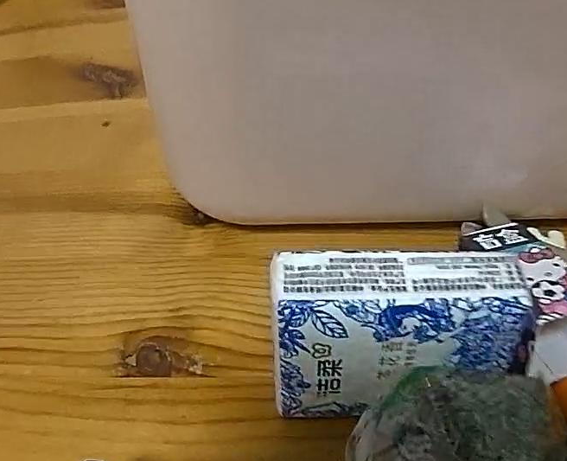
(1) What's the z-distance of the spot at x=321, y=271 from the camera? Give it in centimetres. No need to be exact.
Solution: That's 16 cm.
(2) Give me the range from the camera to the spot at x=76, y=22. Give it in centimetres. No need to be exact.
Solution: I'd estimate 34 cm.
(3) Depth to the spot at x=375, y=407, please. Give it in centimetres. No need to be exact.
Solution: The camera is 15 cm from the spot at x=375, y=407.
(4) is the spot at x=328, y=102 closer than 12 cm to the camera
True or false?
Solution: False.
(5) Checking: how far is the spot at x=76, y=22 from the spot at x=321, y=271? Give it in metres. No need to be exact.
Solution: They're about 0.26 m apart.
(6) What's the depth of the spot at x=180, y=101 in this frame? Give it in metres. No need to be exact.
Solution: About 0.18 m from the camera.
